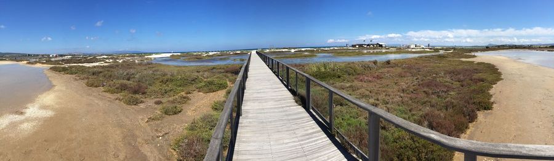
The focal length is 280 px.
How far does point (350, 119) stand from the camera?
910cm

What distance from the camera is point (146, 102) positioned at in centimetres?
1547

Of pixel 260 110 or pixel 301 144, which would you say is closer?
pixel 301 144

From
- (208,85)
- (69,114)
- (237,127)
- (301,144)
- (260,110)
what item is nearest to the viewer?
(301,144)

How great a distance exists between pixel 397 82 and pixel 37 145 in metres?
19.5

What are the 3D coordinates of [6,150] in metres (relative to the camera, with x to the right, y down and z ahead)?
(-9.09, 2.37, 9.26)

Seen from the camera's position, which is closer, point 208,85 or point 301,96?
point 301,96

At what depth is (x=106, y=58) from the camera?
262ft

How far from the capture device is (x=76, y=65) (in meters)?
45.3

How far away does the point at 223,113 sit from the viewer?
3852 mm

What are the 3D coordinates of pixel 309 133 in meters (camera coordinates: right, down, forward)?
(0.64, 1.04, 5.46)

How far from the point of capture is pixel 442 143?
2.18 m

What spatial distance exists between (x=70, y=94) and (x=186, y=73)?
8949mm

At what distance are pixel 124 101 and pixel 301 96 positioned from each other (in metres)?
11.3

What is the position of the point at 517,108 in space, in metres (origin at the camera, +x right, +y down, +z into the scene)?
(10.03, 1.17, 11.49)

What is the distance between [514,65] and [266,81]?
31.0 metres

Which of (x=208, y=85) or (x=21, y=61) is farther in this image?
(x=21, y=61)

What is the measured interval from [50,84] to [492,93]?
31.4 m

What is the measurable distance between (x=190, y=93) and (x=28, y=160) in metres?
9.37

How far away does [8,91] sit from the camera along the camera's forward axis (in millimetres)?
19609

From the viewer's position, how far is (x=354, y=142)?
535 centimetres

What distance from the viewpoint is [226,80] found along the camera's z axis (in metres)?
22.0

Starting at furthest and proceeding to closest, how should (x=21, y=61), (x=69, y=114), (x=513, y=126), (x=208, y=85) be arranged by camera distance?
1. (x=21, y=61)
2. (x=208, y=85)
3. (x=69, y=114)
4. (x=513, y=126)
